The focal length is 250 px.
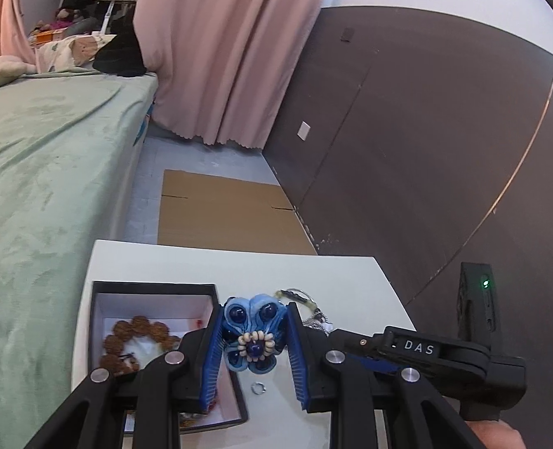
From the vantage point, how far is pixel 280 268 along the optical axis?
13.41 inches

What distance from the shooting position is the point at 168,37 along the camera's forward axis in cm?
101.8

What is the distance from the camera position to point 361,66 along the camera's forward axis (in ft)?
3.12

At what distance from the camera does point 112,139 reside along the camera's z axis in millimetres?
457

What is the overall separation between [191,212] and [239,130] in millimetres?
792

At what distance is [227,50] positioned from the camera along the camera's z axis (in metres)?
1.19

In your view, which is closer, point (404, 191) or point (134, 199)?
point (404, 191)

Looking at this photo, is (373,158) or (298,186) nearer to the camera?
(373,158)

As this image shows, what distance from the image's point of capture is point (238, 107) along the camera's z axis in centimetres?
146.7

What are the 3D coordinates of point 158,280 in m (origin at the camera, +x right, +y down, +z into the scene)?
(-0.129, 0.060, 0.250)

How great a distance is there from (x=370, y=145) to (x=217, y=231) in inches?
28.08

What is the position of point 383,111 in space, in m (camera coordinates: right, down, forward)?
(0.421, -0.442, 0.859)

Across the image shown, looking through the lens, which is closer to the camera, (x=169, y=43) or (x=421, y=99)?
(x=421, y=99)

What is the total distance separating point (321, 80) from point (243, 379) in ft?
4.63

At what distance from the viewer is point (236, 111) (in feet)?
4.88

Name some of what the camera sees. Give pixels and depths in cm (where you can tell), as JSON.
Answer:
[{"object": "green cover", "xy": [20, 193]}, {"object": "black box", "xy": [156, 290], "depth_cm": 18.6}, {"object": "brown bead bracelet", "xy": [132, 333]}, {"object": "blue fabric flower ornament", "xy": [251, 333], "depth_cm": 10.4}, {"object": "dark wall panel", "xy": [420, 148], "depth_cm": 71.4}]

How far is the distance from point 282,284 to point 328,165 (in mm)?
931

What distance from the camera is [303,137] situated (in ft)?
4.43
